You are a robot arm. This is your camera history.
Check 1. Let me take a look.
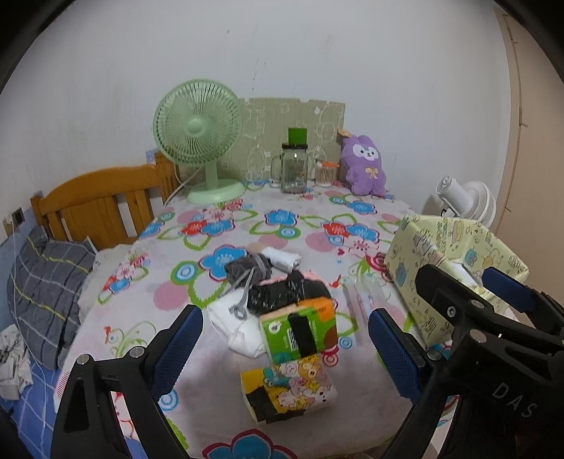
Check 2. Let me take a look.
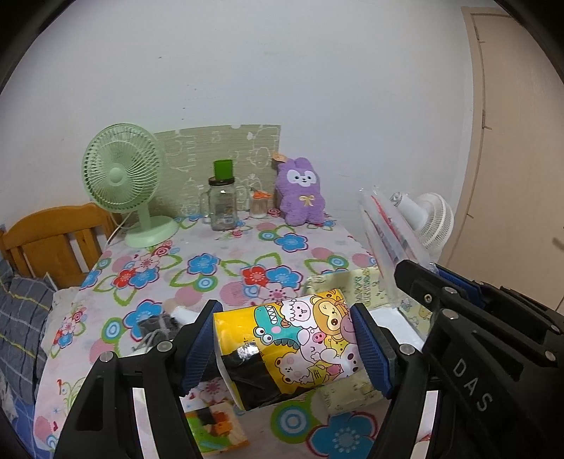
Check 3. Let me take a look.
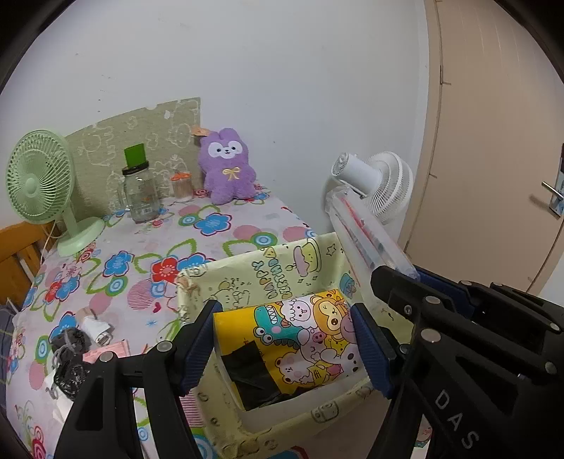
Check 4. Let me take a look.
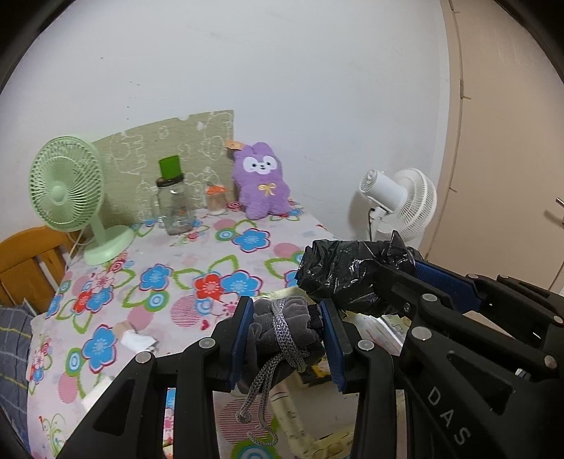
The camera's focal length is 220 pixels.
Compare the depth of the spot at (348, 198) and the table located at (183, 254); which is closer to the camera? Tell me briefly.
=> the table located at (183, 254)
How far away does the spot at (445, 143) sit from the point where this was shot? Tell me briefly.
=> Roughly 807 millimetres from the viewpoint.
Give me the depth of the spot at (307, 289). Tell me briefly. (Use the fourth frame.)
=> Depth: 131 millimetres.
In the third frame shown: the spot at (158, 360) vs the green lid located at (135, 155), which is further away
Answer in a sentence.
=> The green lid located at (135, 155) is more distant.
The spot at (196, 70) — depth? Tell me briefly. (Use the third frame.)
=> Maybe 412 millimetres.
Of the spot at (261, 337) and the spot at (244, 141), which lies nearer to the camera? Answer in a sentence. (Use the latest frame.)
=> The spot at (261, 337) is closer.
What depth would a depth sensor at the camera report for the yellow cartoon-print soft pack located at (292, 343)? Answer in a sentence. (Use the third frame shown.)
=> It's roughly 97 millimetres from the lens.
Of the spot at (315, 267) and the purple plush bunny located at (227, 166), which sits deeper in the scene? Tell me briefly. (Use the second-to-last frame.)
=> The purple plush bunny located at (227, 166), I'd say.
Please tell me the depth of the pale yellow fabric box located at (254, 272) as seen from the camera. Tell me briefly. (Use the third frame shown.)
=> Around 208 millimetres.
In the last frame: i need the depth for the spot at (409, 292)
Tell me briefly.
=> Approximately 91 millimetres.
